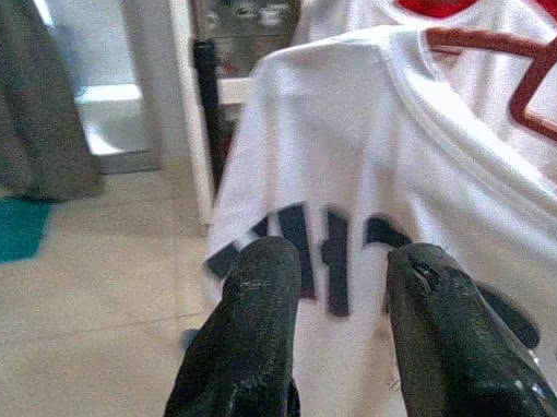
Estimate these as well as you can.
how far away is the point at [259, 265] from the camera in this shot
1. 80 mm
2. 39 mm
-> 1
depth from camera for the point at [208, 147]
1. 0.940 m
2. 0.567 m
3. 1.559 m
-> 2
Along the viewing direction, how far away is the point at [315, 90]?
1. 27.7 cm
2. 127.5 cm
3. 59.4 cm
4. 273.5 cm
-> 1
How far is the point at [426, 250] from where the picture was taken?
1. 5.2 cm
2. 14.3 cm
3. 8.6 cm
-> 3
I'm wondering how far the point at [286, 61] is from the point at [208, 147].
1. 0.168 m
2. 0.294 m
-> 2
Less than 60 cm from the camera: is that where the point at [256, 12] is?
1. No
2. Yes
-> 1
